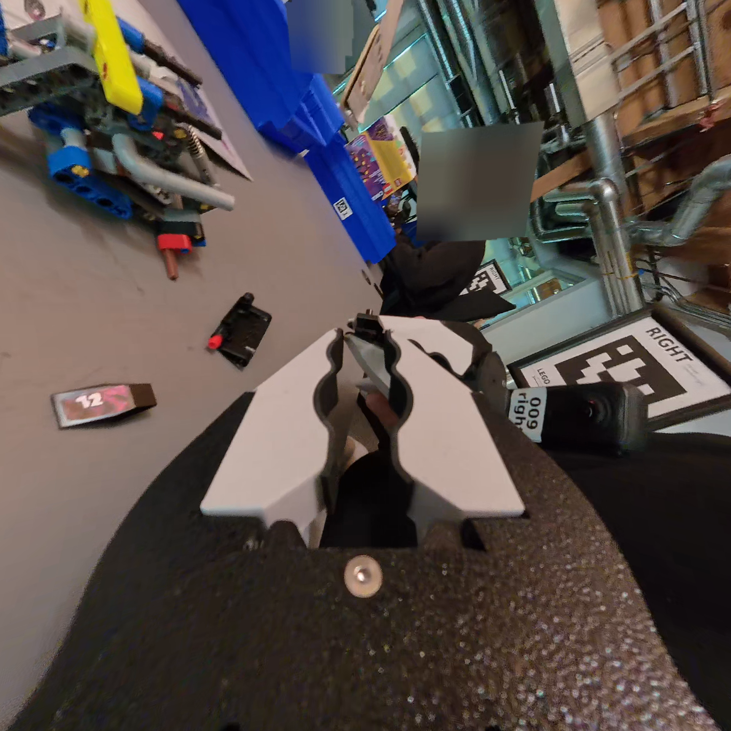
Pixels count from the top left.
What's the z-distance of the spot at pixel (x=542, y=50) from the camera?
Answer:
3.785 metres
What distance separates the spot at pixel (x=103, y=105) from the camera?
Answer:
0.119 metres
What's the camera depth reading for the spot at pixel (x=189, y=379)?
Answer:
0.148 metres
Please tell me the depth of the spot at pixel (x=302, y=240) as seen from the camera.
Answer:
0.387 metres
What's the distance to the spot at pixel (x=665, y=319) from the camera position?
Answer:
0.609 metres
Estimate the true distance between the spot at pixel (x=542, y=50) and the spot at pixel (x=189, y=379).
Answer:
5.789 metres
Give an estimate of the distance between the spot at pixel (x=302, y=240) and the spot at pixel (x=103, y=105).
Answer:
0.275 metres
